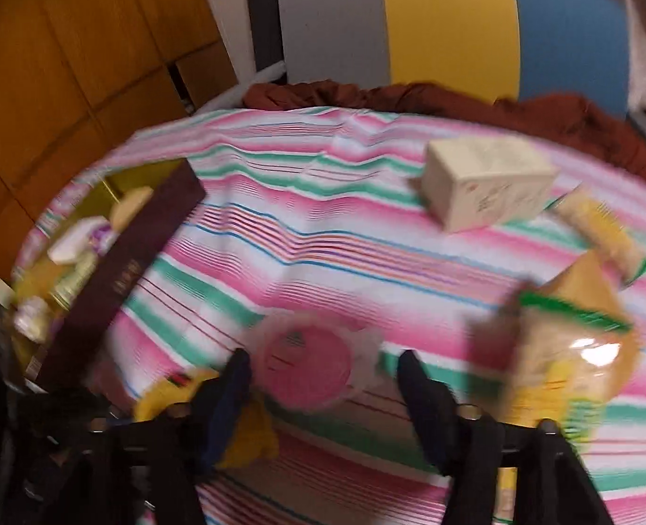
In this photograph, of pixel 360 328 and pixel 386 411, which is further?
pixel 360 328

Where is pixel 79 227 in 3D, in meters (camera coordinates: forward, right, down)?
(0.312, -0.357, -0.058)

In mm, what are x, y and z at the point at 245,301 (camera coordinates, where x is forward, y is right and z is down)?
(198, -55, 27)

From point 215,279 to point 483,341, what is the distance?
0.615 ft

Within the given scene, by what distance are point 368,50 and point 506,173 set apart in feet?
2.521

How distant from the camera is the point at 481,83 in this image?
588 mm

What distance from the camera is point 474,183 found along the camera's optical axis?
16.1cm

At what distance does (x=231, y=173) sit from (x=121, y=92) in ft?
3.092

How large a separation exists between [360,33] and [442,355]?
34.83 inches

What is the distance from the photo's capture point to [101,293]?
0.644 feet

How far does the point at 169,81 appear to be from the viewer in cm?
90.2

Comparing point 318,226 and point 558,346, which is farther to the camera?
point 318,226

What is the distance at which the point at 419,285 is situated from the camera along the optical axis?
0.567 ft

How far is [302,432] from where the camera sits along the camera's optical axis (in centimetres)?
12.9

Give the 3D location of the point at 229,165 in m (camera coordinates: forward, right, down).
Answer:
(0.306, -0.106, -0.112)

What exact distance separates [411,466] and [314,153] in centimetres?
29.1

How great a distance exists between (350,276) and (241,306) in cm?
7.8

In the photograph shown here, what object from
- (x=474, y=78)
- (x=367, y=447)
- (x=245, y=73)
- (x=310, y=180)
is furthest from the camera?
(x=245, y=73)

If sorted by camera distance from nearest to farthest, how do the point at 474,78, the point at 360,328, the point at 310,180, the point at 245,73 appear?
1. the point at 360,328
2. the point at 310,180
3. the point at 474,78
4. the point at 245,73

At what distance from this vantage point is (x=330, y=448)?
12.2 centimetres

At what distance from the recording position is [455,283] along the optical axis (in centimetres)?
16.9

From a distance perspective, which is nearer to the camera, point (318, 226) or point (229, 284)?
point (229, 284)

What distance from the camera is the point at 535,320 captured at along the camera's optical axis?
0.307 feet
